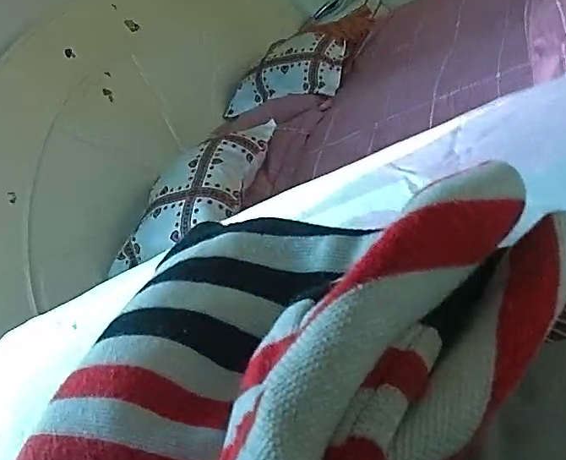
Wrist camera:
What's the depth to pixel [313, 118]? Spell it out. five feet
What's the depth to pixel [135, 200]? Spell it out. six feet
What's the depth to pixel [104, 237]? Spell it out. five feet
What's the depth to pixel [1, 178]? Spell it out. five feet
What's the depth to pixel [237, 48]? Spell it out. seven feet
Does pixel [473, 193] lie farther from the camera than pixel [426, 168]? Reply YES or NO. NO
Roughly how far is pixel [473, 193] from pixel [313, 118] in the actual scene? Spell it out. five feet
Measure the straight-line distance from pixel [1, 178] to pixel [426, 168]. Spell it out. four feet
